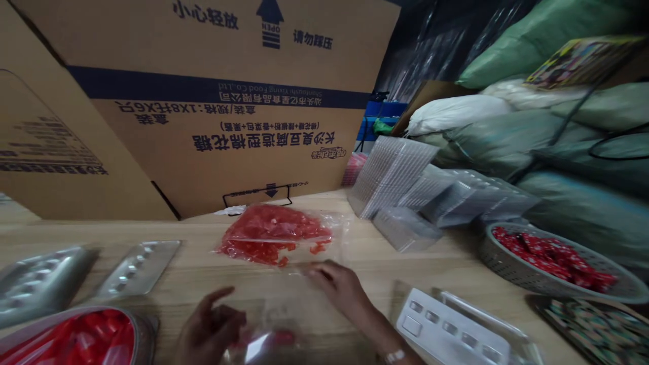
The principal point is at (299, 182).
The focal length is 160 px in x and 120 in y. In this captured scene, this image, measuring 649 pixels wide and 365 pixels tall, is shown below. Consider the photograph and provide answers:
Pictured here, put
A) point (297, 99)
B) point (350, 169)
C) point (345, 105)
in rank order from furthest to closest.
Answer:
point (350, 169) > point (345, 105) > point (297, 99)

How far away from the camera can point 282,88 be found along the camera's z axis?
0.37 metres

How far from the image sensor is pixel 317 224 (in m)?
0.52

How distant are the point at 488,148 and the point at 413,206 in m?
0.57

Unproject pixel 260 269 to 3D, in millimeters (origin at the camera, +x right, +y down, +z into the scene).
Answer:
(-94, 280, 392)

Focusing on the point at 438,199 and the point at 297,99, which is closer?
the point at 297,99

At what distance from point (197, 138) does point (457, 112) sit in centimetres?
129.8

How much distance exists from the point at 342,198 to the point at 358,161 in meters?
0.23

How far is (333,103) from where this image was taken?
0.45 metres

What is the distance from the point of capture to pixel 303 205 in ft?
1.99

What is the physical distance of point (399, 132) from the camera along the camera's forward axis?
130.0 cm

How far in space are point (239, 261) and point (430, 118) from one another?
4.552 feet

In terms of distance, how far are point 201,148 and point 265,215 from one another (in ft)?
0.98

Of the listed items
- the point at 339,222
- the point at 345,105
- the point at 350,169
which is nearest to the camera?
the point at 345,105

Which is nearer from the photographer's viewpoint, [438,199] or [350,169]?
[438,199]

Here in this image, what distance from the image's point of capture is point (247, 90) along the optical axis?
1.149 ft

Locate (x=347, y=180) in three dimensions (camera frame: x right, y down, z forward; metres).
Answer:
(0.233, -0.021, 0.770)

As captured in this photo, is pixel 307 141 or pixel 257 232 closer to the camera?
pixel 257 232

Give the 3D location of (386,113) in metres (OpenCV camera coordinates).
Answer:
(0.807, -0.860, 1.489)

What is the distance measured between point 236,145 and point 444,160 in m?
1.26

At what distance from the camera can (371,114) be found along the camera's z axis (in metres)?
1.48

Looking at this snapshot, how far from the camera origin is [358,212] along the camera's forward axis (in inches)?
24.26

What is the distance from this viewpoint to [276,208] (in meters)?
0.54
